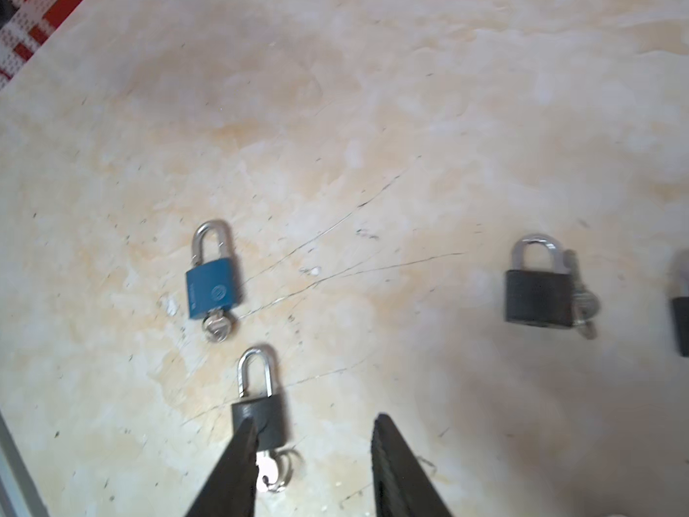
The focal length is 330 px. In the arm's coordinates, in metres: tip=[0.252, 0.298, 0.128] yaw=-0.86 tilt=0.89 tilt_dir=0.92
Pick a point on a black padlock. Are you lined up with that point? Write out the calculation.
Black padlock: pixel (260, 408)
Going straight down, the gripper lands at: (355, 416)
Gap right in the image ≈ -0.059 m
Gap up in the image ≈ 0.006 m
Image right, in the arm's axes = (cos(yaw), sin(yaw)) = (cos(-0.86), sin(-0.86)) = (0.652, -0.758)
Image up, in the arm's axes = (-sin(yaw), cos(yaw)) = (0.758, 0.652)
Move = gap right · image right + gap up · image up = -0.059 · (0.652, -0.758) + 0.006 · (0.758, 0.652) = (-0.034, 0.049) m
Target = tip + move = (0.252, 0.298) + (-0.034, 0.049) = (0.218, 0.347) m
Distance to move = √((-0.034)² + 0.049²) = 0.060 m
Lined up (within 0.02 m)? 0.060 ≥ 0.02, so no
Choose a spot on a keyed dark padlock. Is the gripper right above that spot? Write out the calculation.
Keyed dark padlock: pixel (537, 303)
Going straight down, the gripper lands at: (355, 416)
Gap right in the image ≈ 0.107 m
Gap up in the image ≈ 0.055 m
Image right, in the arm's axes = (cos(yaw), sin(yaw)) = (cos(-0.86), sin(-0.86)) = (0.652, -0.758)
Image up, in the arm's axes = (-sin(yaw), cos(yaw)) = (0.758, 0.652)
Move = gap right · image right + gap up · image up = 0.107 · (0.652, -0.758) + 0.055 · (0.758, 0.652) = (0.111, -0.045) m
Target = tip + move = (0.252, 0.298) + (0.111, -0.045) = (0.363, 0.253) m
Distance to move = √(0.111² + (-0.045)²) = 0.120 m
Lined up (within 0.02 m)? 0.120 ≥ 0.02, so no
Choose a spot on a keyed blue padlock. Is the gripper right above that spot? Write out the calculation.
Keyed blue padlock: pixel (211, 277)
Going straight down, the gripper lands at: (355, 416)
Gap right in the image ≈ -0.098 m
Gap up in the image ≈ 0.088 m
Image right, in the arm's axes = (cos(yaw), sin(yaw)) = (cos(-0.86), sin(-0.86)) = (0.652, -0.758)
Image up, in the arm's axes = (-sin(yaw), cos(yaw)) = (0.758, 0.652)
Move = gap right · image right + gap up · image up = -0.098 · (0.652, -0.758) + 0.088 · (0.758, 0.652) = (0.003, 0.132) m
Target = tip + move = (0.252, 0.298) + (0.003, 0.132) = (0.255, 0.430) m
Distance to move = √(0.003² + 0.132²) = 0.132 m
Lined up (within 0.02 m)? 0.132 ≥ 0.02, so no
